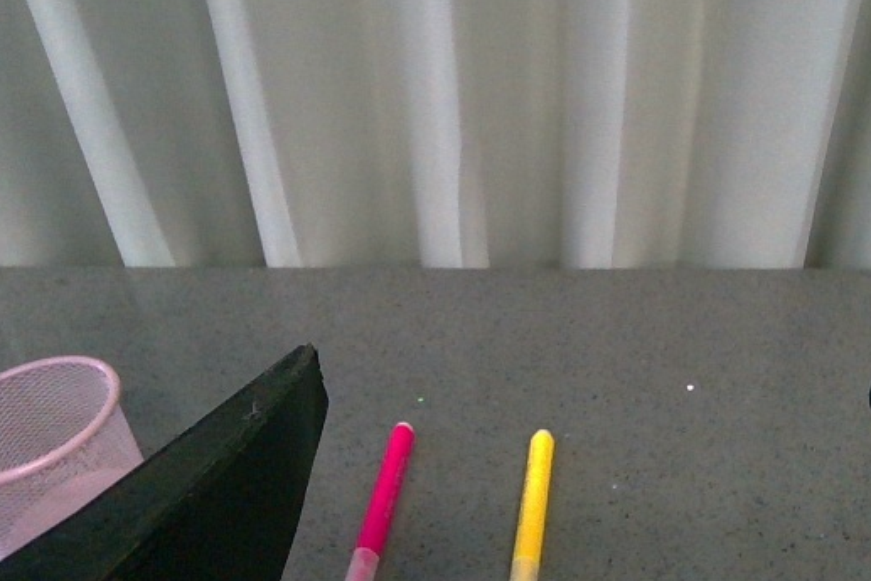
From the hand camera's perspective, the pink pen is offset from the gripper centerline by 279 millimeters down.
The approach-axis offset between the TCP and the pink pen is 208 millimeters.
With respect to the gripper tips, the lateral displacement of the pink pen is 97 millimeters left.
